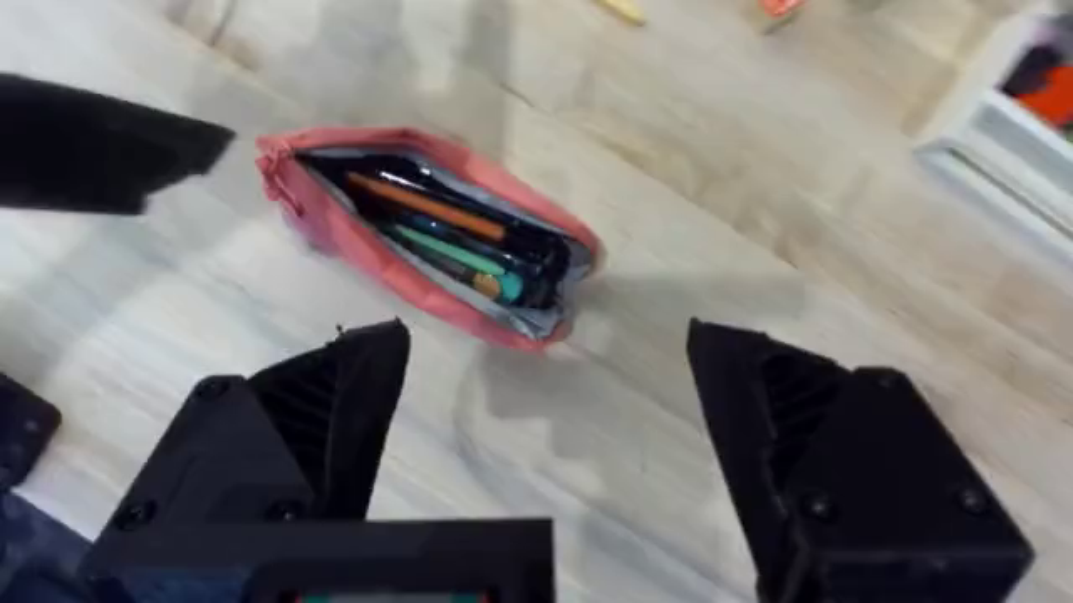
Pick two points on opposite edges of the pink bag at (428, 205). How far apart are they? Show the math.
Physical size ≈ 9.5 cm
Edge pixels: (385, 286), (460, 147)
Size in pixels = √((460 - 385)² + (286 - 147)²) = 158 px
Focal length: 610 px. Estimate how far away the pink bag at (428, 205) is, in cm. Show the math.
Depth = focal length · physical size / size in pixels = 610 · 9.5 / 158 = 36.7 cm
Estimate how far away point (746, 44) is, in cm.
44.3
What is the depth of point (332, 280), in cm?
45.0
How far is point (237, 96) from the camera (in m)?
0.45
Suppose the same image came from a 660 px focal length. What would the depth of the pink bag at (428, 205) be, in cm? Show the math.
Depth = focal length · physical size / size in pixels = 660 · 9.5 / 158 = 39.7 cm
